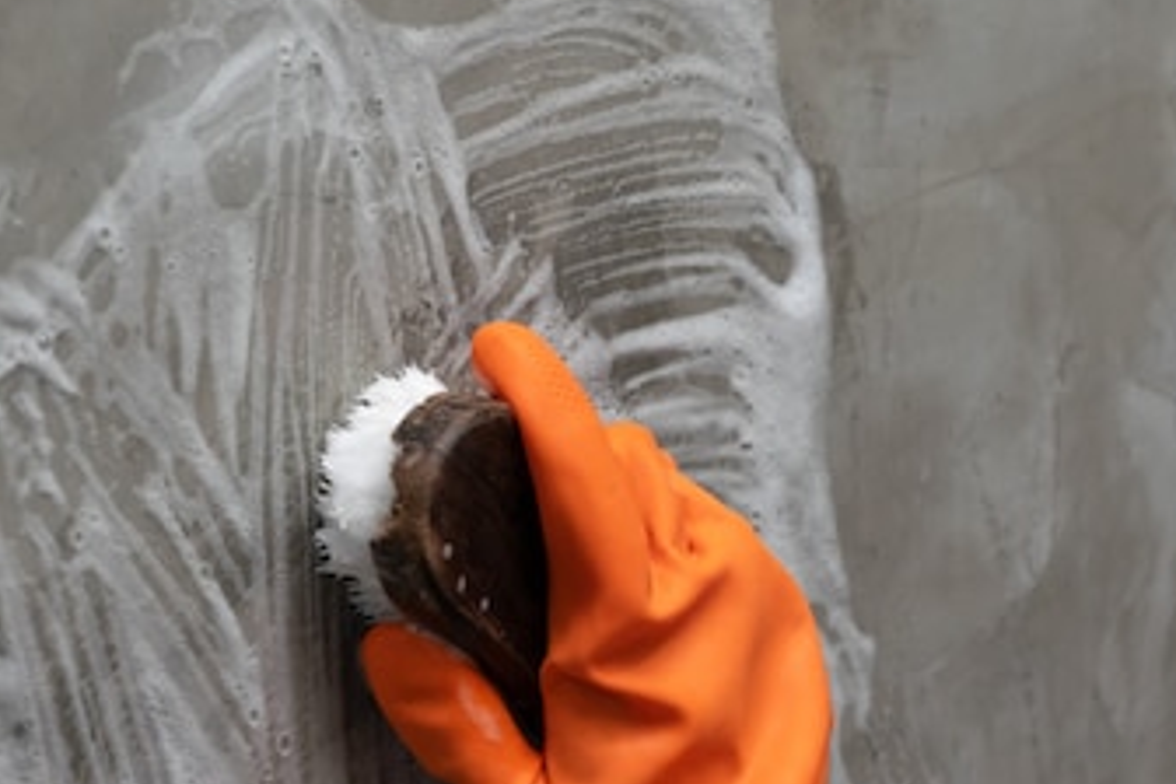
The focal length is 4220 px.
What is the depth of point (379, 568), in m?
1.29
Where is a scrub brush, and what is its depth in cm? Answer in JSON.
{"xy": [442, 526], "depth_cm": 126.5}
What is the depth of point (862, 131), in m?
1.48
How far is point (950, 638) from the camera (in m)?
1.54
